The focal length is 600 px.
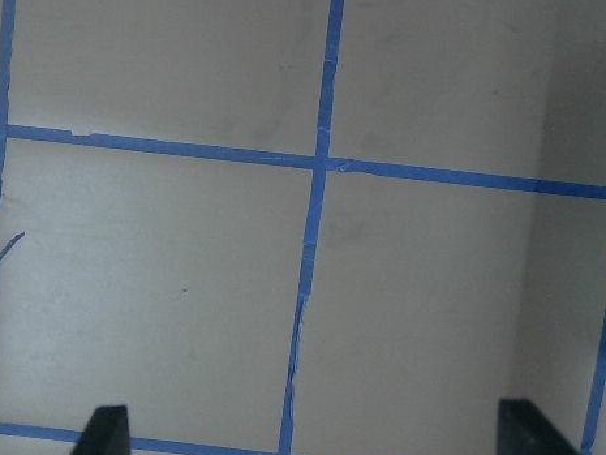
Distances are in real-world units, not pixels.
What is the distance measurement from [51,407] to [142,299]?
11.8 centimetres

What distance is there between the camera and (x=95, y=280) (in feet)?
1.531

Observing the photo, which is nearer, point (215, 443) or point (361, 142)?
point (361, 142)

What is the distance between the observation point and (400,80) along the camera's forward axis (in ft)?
1.471

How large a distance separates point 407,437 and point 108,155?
1.059ft

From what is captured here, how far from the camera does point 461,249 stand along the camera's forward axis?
0.471 meters

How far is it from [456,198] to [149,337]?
0.262 metres

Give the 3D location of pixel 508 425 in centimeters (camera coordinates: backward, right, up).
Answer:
(-14.4, 4.7, -4.5)

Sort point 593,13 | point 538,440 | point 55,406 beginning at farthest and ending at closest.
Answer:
point 55,406, point 593,13, point 538,440

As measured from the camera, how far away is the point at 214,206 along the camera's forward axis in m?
0.460

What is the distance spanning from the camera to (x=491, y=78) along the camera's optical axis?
0.451m

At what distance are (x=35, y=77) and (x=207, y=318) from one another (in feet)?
0.744

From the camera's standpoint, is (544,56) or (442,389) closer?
(544,56)

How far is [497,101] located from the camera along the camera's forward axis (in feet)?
1.487

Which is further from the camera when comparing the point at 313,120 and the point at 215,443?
the point at 215,443

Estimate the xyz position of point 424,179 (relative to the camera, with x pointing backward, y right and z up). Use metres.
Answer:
(-0.462, 0.092, 0.037)

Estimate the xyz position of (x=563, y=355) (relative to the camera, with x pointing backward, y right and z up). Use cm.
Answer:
(-48.8, 20.3, -9.9)

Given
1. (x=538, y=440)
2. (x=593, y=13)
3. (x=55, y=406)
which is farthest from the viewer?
(x=55, y=406)

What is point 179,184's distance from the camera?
456mm

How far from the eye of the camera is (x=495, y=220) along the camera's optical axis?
0.468m

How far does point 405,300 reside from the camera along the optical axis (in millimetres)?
477

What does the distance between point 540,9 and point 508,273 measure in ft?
0.650

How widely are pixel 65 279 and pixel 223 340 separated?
0.435ft
